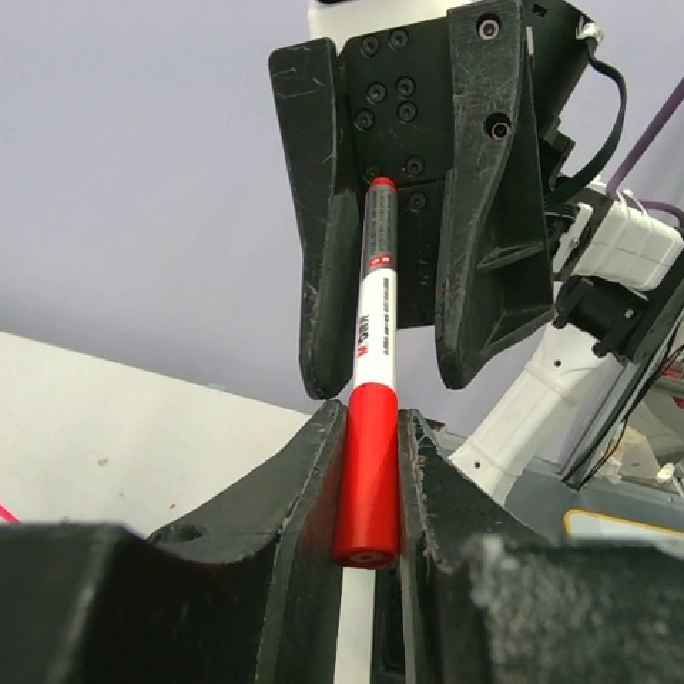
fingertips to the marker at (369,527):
1.7 in
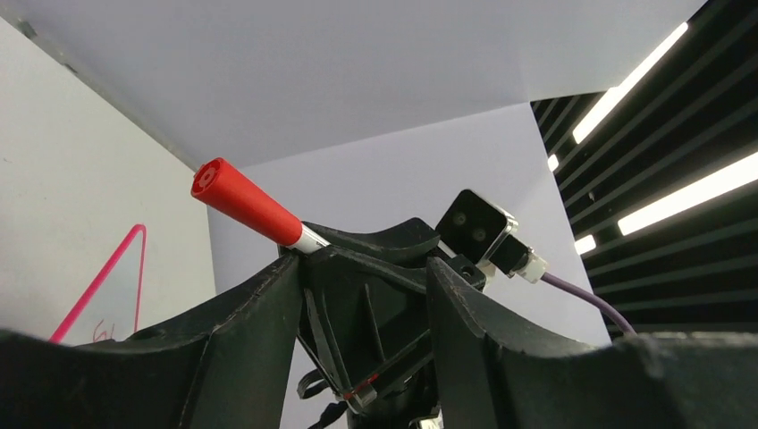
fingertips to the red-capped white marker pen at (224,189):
2.5 in
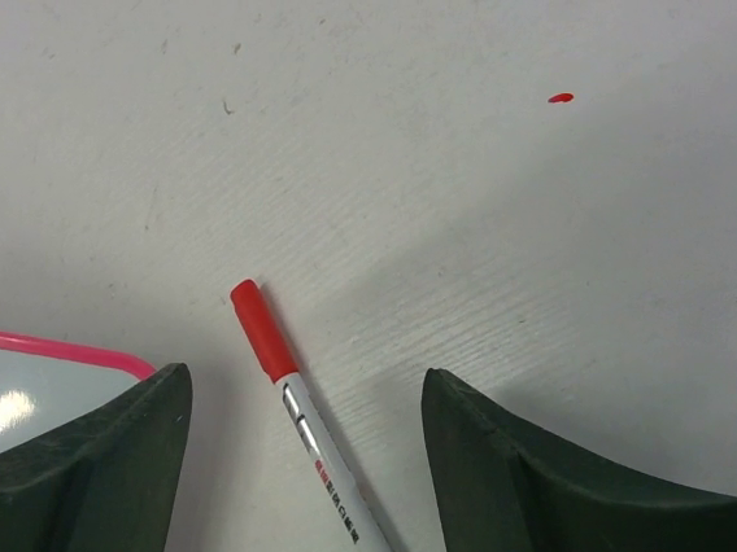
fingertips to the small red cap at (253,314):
2.8 in
